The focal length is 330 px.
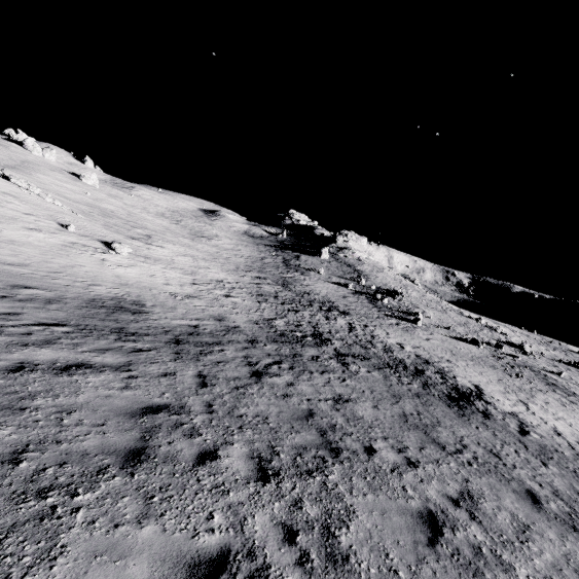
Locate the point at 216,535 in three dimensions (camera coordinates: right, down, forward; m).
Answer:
(-0.92, 3.13, 4.08)

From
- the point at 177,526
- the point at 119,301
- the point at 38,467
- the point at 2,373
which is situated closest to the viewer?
the point at 177,526

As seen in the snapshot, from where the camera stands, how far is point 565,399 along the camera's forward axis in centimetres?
2438

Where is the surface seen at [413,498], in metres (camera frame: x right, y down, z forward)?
(2.46, 4.13, 6.22)

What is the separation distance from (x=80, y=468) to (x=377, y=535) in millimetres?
4525

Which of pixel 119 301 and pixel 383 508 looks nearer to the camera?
pixel 383 508

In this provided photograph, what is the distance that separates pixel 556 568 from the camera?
526 cm

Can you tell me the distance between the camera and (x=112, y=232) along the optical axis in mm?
32991

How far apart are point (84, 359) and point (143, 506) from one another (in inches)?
231

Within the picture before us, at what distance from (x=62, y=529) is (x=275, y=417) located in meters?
5.25

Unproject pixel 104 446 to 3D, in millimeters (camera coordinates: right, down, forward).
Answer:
(-2982, 2561, 5336)

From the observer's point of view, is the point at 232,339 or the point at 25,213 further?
the point at 25,213

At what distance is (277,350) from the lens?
16.2 meters

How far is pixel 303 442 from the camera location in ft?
24.1

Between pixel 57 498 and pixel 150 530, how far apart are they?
1.23 metres

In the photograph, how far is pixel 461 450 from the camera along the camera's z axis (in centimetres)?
942

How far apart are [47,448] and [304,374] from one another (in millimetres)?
9290

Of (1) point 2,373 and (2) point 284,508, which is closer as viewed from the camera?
(2) point 284,508

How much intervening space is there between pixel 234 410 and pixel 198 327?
9.27 m

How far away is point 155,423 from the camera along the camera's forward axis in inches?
257

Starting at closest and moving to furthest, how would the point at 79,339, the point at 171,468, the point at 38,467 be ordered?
the point at 38,467 → the point at 171,468 → the point at 79,339

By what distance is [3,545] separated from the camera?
3.26 m

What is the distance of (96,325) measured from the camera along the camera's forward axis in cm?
1223
